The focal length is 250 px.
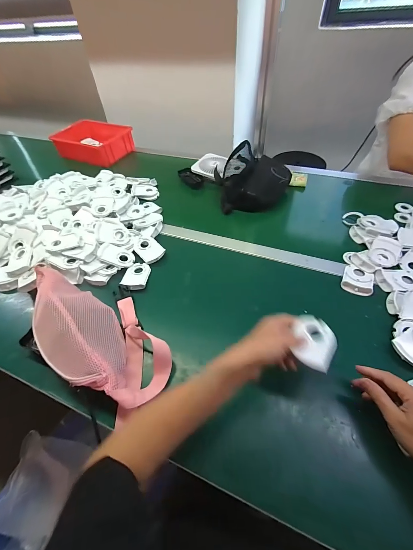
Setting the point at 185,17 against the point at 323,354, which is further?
the point at 185,17

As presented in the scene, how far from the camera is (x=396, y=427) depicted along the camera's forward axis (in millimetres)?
316

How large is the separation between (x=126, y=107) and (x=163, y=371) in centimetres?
143.3

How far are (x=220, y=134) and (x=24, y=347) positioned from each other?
125.7cm

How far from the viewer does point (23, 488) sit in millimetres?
720

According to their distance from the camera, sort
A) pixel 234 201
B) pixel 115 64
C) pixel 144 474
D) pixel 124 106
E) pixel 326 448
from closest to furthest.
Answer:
pixel 144 474 < pixel 326 448 < pixel 234 201 < pixel 115 64 < pixel 124 106

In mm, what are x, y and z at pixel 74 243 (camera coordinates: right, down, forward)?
(-322, -75, 603)

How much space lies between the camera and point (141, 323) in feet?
1.660

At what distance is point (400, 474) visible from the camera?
0.327 m

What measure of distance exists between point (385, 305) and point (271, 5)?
773 millimetres

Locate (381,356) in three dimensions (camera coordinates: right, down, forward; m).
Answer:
(0.305, 0.143, 0.437)

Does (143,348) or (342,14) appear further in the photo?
(342,14)

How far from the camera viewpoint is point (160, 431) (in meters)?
0.299

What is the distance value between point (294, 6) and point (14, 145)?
1656mm

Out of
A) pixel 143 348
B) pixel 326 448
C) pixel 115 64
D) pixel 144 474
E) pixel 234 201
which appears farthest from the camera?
pixel 115 64

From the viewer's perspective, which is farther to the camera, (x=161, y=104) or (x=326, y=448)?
(x=161, y=104)

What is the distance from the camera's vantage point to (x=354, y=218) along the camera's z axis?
672mm

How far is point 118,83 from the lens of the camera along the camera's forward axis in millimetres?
1250

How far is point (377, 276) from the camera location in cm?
53.8

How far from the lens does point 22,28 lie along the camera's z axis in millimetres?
1791

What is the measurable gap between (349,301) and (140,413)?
0.450 m

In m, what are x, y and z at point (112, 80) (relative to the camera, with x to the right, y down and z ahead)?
(-0.471, -0.974, 1.243)

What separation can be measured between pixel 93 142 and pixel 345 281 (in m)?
1.137
